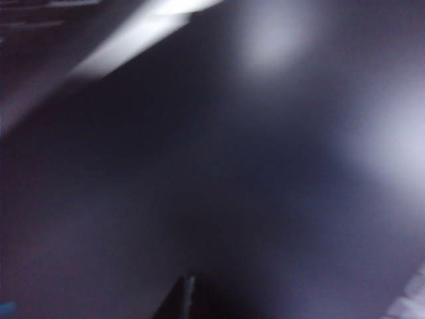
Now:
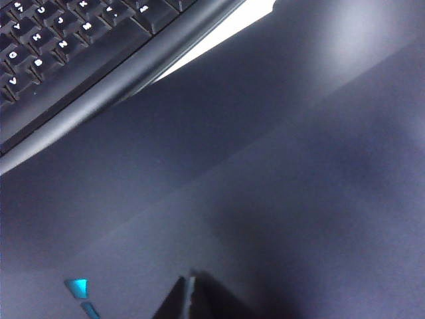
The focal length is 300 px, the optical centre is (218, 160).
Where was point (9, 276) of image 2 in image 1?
out of view
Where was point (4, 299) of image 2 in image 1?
out of view
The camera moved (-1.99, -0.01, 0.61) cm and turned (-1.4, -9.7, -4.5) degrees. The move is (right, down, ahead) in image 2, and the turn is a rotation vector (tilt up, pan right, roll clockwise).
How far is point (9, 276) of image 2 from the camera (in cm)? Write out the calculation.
In image 1: out of view, so can't triangulate
Estimated depth ≈ 12.4 cm
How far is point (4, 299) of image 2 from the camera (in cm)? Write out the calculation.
In image 1: out of view, so can't triangulate
Estimated depth ≈ 12.1 cm
